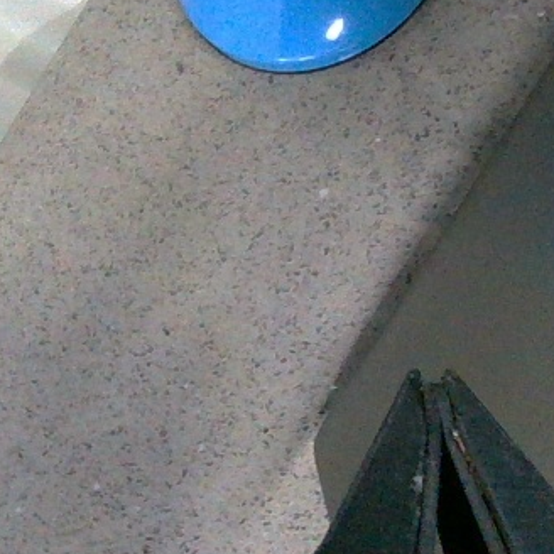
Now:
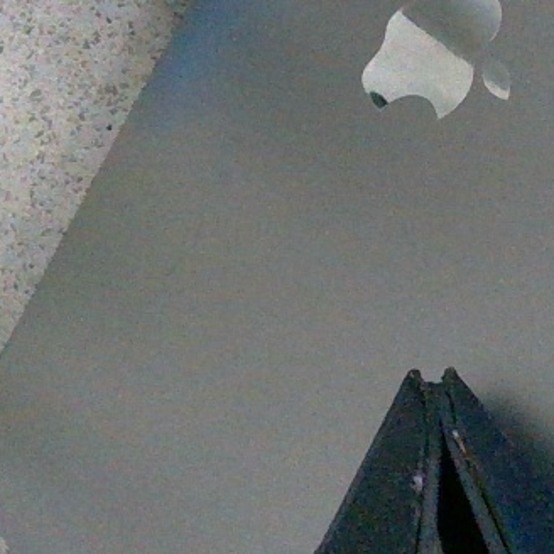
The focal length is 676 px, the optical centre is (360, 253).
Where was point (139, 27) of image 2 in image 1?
[462, 127]
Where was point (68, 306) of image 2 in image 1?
[400, 346]
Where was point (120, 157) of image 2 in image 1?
[447, 233]
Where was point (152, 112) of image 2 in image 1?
[475, 199]
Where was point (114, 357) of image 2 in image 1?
hidden
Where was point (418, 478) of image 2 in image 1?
on the gripper
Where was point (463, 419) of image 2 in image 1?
on the gripper
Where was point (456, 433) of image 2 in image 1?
on the gripper
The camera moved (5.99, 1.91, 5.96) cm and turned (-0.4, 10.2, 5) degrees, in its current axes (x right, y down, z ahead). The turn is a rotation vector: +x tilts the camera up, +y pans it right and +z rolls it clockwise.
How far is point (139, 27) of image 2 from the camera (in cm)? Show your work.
Same point in image 1: (462, 127)
Lens distortion: small
Without the rotation = (462, 127) rotated by (0.4, -10.2, -5) degrees = (330, 120)
Parallax in x = 330 − 139 = 191 px
Pixels from centre = 330 − 360 = -30 px
Depth = (focal length × move right − pixels from centre × move ahead) / parallax = (676 × 5.99 − (-30) × 5.96) / 191 = (4049.24 − (-178.8)) / 191 = 4228.04 / 191 = 22.1 cm
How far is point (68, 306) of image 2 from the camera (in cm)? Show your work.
Same point in image 1: (400, 346)
Lens distortion: small
Without the rotation = (400, 346) rotated by (0.4, -10.2, -5) degrees = (287, 343)
Parallax in x = 287 − 68 = 219 px
Pixels from centre = 287 − 360 = -73 px
Depth = (focal length × move right − pixels from centre × move ahead) / parallax = (676 × 5.99 − (-73) × 5.96) / 219 = (4049.24 − (-435.08)) / 219 = 4484.32 / 219 = 20.5 cm
